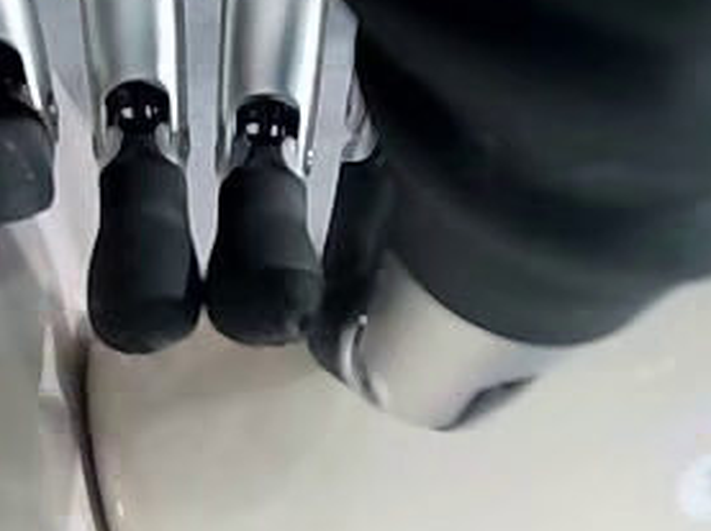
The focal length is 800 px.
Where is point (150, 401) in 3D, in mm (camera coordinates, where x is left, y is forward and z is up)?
(40, 151, -26)

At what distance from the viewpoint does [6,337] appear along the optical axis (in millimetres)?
127

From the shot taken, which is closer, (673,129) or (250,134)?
(673,129)

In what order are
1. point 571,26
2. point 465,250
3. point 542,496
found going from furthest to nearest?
point 542,496 > point 465,250 > point 571,26

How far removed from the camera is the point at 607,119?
0.202 ft

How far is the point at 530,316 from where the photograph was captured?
8.9 centimetres

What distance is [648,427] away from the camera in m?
0.14

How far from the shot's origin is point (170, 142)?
0.15m

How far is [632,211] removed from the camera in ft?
0.23

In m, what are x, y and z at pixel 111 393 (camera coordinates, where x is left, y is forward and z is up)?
(0.048, 0.154, -0.026)

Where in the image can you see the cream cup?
[537,522]

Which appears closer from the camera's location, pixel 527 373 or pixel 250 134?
pixel 527 373

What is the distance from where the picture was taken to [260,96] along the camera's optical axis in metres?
0.14

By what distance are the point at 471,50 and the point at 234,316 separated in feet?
0.23

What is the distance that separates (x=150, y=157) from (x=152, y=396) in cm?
4.6

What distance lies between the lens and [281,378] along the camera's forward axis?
0.15 meters
